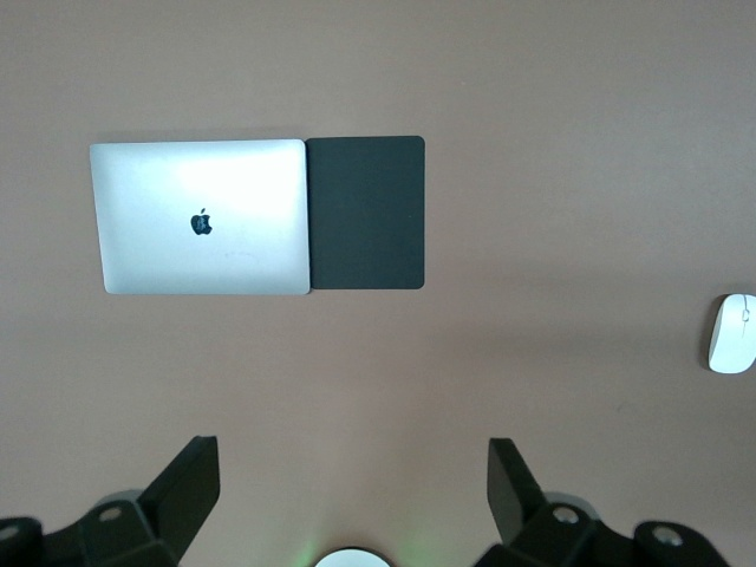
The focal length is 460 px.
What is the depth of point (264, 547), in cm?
73.2
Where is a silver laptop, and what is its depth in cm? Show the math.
Location: (201, 217)
Opposite edges: (97, 220), (306, 216)
Size in pixels = √((306 − 97)² + (220 − 216)²) = 209 px
Actual size ≈ 30.2 cm
Depth = focal length × actual size / size in pixels = 460 × 30.2 / 209 = 66.5 cm
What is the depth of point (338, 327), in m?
0.662
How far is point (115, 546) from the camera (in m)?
0.092
